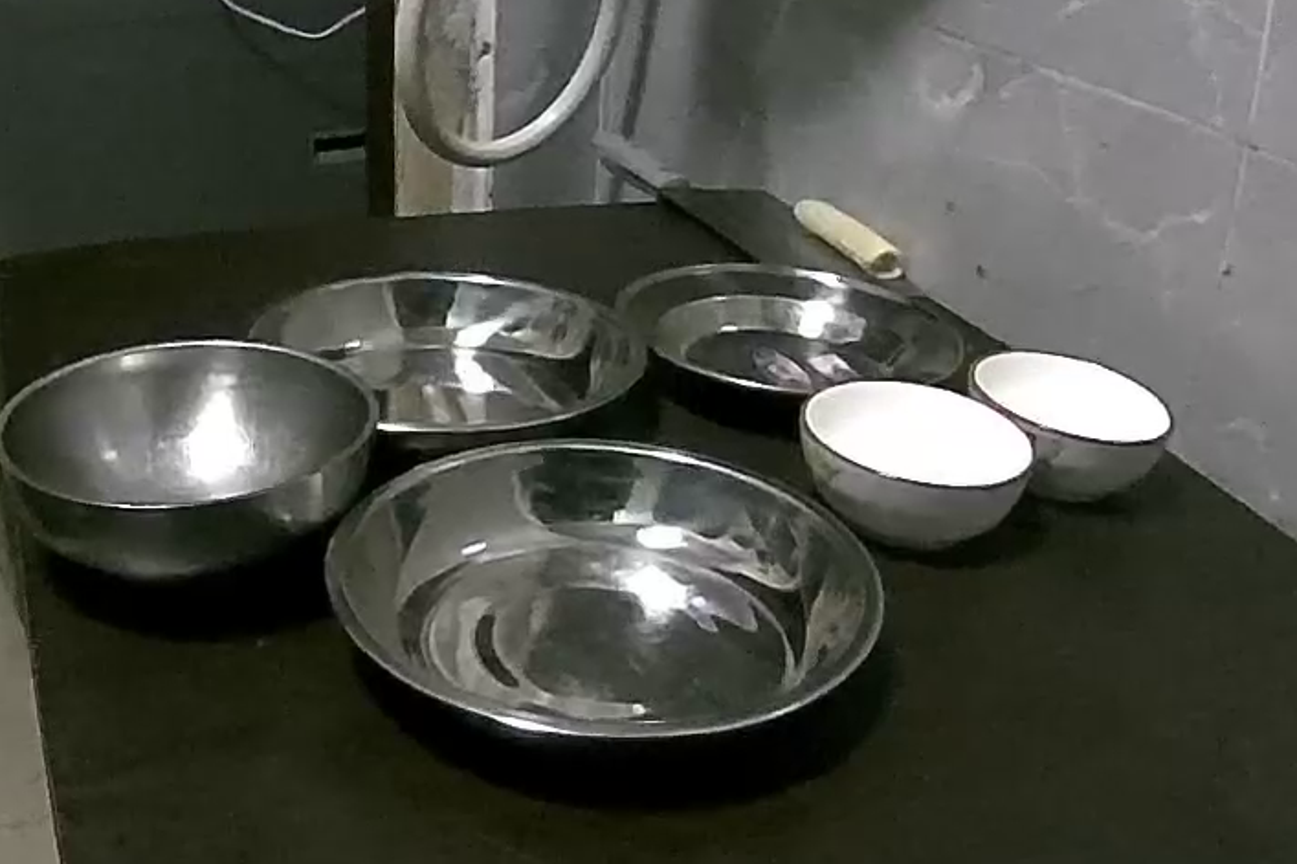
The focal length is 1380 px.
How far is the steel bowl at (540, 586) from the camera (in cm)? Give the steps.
True size ≈ 16.1 cm
Edges: (331, 591), (881, 591)
Size in pixels = 881 − 331 = 550 px
Depth = focal length × true size / size in pixels = 1380 × 16.1 / 550 = 40.4 cm
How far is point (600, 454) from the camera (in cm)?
47.6
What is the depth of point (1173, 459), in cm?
56.0
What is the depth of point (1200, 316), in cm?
54.0
